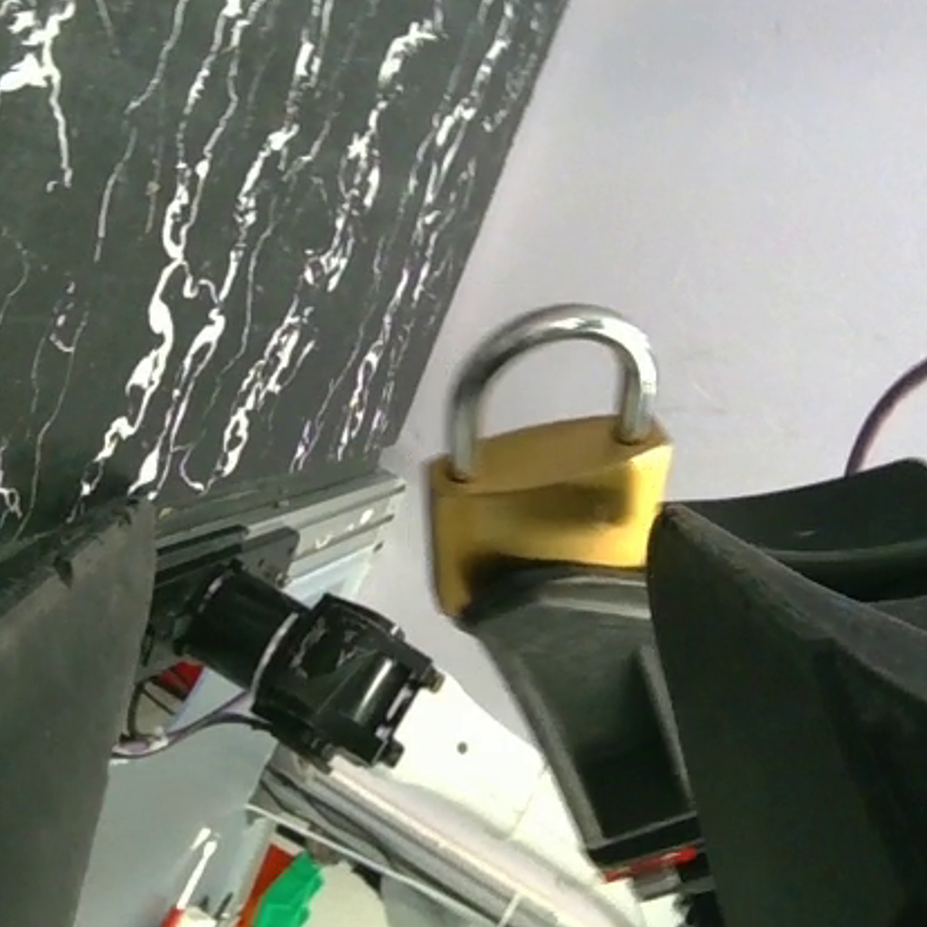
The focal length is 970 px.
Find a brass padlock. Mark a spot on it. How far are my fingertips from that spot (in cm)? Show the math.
Where the fingertips would meet: at (394, 523), depth ≈ 14.9 cm
Brass padlock: at (549, 489), depth ≈ 14.3 cm
Ahead = object depth − fingertip depth = 14.3 − 14.9 = -0.6 cm
Right of the fingertips ≈ 2.3 cm
Down from the fingertips ≈ -0.6 cm
Total distance = √(ahead² + right² + down²) = √((-0.6)² + 2.3² + (-0.6)²) = 2.5 cm
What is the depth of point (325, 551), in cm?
75.4
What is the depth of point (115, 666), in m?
0.135
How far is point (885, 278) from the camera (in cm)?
69.4
